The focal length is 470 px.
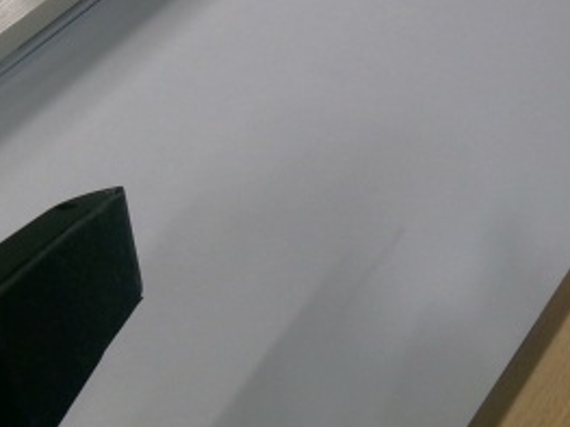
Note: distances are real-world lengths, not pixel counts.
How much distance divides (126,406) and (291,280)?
0.191 feet

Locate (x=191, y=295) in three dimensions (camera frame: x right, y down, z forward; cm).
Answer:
(-2.9, 2.6, 15.0)

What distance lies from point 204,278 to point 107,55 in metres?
0.13

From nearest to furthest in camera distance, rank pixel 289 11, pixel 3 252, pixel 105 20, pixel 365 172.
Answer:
pixel 3 252, pixel 365 172, pixel 289 11, pixel 105 20

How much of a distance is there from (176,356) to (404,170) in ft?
0.30

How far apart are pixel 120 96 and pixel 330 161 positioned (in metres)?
0.10

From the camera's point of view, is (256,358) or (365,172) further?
(365,172)

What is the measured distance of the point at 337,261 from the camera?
143 mm

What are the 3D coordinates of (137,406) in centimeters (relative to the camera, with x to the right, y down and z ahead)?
(-4.1, 5.4, 13.5)

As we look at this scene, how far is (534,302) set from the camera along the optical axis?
0.399 ft

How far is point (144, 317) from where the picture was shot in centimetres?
15.0

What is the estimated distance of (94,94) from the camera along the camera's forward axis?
0.705 feet

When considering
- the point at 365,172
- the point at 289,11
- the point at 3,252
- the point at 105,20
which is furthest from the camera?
the point at 105,20

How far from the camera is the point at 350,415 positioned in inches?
4.70

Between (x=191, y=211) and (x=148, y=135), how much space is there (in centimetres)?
4.5

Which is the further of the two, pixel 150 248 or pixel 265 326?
pixel 150 248

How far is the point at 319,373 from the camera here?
0.416ft

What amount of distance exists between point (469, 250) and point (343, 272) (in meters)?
0.04

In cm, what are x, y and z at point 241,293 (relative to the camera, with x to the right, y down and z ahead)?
(-1.3, 2.5, 14.6)

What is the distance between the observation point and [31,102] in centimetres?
22.2

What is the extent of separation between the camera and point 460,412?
113 millimetres

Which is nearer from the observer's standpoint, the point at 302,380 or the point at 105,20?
the point at 302,380

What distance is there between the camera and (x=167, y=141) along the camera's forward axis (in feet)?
0.62
